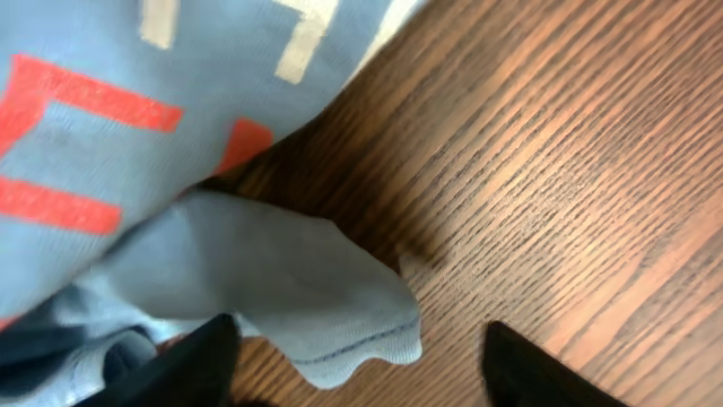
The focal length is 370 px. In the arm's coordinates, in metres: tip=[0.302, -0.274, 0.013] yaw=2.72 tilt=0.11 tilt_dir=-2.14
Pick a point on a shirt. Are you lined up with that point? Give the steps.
Shirt: at (338, 311)
Going straight down, the gripper lands at: (358, 329)
Error right in the image ≈ -0.006 m
Error up in the image ≈ 0.006 m
Image right, in the arm's axes = (cos(yaw), sin(yaw)) = (cos(2.72), sin(2.72)) = (-0.912, 0.409)
Image up, in the arm's axes = (-sin(yaw), cos(yaw)) = (-0.409, -0.912)
Move = error right × image right + error up × image up = -0.006 × (-0.912, 0.409) + 0.006 × (-0.409, -0.912) = (0.003, -0.008) m
New position = tip + move = (0.302, -0.274) + (0.003, -0.008) = (0.305, -0.282) m
Length of the move = √(0.003² + (-0.008)²) = 0.009 m
Lined up (within 0.02 m)? 0.009 < 0.02, so yes
